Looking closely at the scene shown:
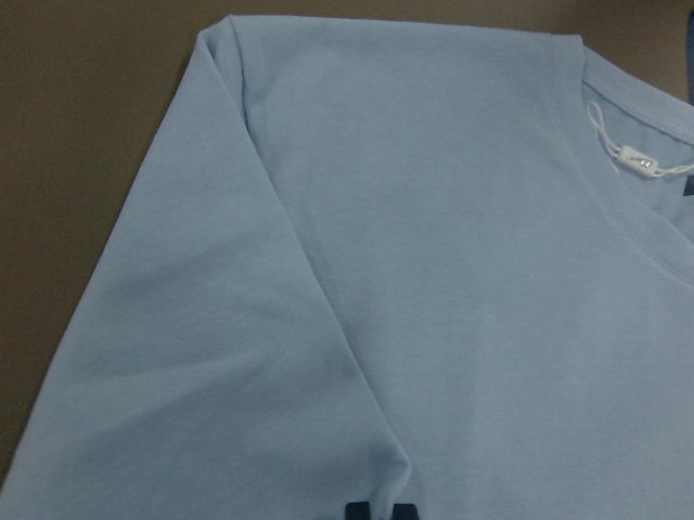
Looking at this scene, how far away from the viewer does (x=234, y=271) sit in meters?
0.177

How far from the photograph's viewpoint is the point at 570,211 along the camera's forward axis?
0.217 m

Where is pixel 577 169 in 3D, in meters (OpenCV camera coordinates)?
(0.102, -0.042, 0.224)

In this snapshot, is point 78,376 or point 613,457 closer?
point 78,376

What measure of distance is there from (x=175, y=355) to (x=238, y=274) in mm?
34

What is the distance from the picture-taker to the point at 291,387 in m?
0.170

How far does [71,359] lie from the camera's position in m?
0.157

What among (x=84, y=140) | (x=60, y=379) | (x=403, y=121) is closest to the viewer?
(x=60, y=379)

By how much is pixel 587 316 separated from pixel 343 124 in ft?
0.413

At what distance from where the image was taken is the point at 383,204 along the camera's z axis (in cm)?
19.8

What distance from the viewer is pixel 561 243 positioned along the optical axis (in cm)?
21.1

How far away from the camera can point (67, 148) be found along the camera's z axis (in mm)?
176

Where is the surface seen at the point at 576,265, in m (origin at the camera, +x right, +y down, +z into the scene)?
(0.095, 0.001, 0.210)

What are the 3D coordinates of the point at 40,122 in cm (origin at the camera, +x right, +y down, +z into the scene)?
(-10.8, -4.9, 17.6)

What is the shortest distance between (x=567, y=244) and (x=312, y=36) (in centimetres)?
13.9

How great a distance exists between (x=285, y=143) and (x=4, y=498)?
5.72 inches

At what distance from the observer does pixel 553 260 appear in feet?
0.683

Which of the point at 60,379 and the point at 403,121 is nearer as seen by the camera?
the point at 60,379

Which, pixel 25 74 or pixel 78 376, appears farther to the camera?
pixel 25 74

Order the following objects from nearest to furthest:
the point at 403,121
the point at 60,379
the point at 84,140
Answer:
the point at 60,379 < the point at 84,140 < the point at 403,121

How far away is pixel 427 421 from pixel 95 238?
0.130 metres

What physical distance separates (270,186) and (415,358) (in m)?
0.083

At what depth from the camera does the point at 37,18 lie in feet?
0.612
